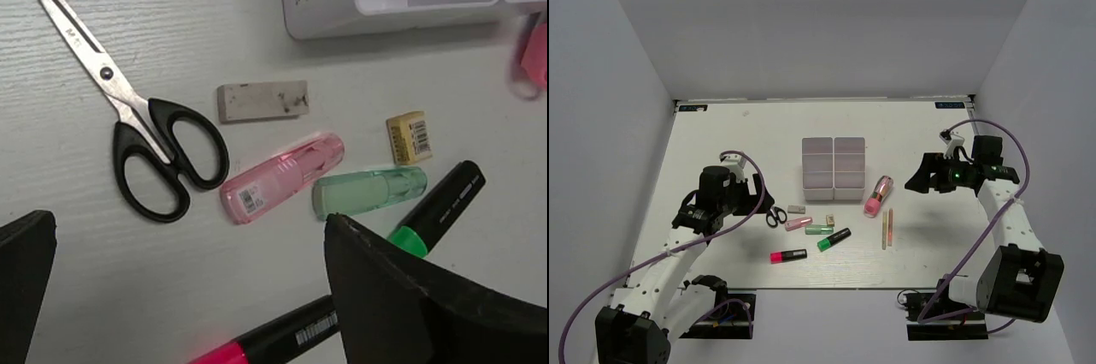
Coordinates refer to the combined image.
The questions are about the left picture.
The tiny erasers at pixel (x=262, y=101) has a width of 2.1 cm.
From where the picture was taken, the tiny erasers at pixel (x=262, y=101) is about 28.0 cm away.
